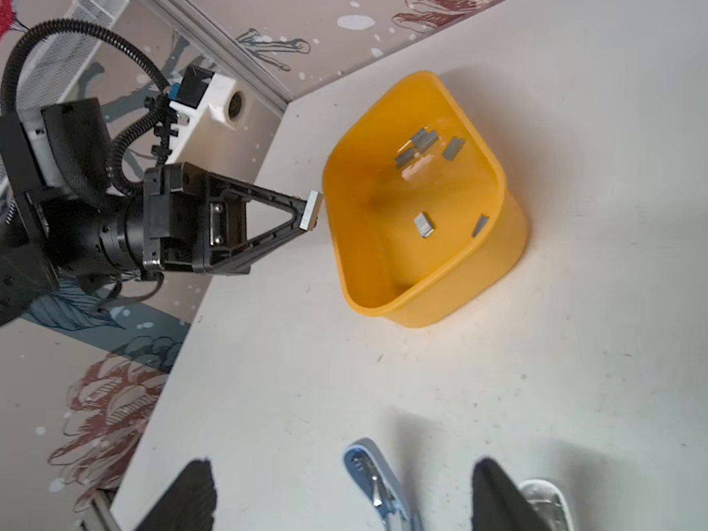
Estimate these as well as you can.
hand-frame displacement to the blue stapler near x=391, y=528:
0.04 m to the right, 0.23 m down, 0.13 m forward
